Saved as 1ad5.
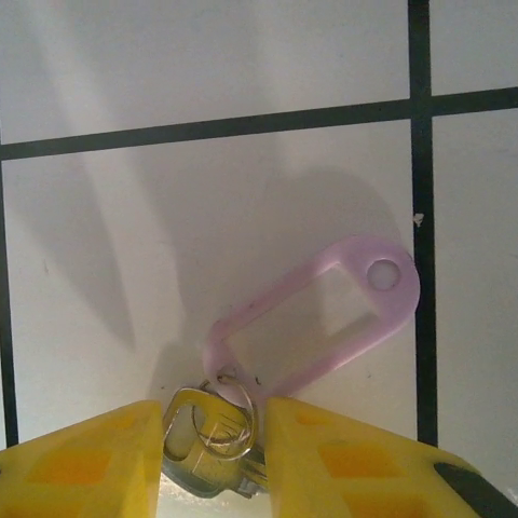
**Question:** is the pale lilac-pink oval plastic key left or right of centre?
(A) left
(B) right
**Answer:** B

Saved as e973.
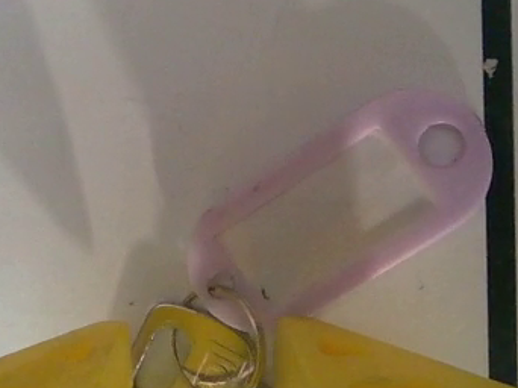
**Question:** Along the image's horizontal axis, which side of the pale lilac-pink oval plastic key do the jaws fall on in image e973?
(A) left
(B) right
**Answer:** A

